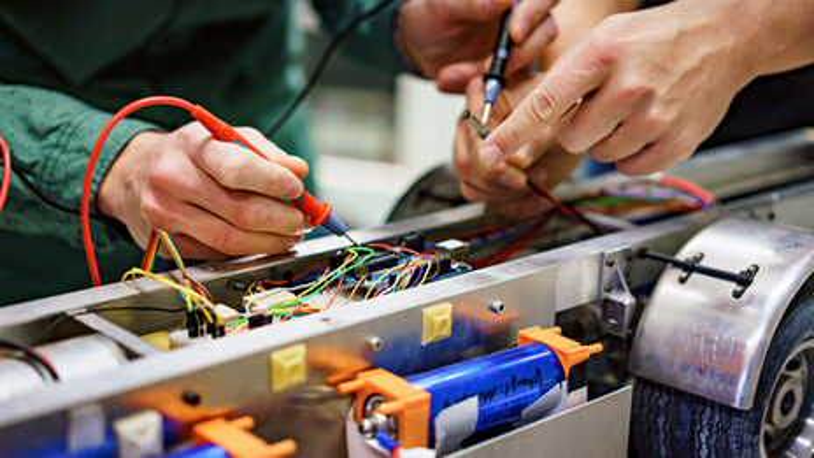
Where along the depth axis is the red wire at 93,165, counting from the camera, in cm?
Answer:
I'd say 80.2cm.
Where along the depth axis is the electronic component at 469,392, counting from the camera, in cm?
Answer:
I'd say 70.6cm.
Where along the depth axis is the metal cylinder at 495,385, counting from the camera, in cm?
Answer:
I'd say 71.7cm.
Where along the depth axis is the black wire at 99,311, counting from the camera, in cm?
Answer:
I'd say 74.2cm.
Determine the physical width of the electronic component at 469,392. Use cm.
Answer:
4.2cm, roughly.
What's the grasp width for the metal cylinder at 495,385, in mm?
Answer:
Probably around 44mm.
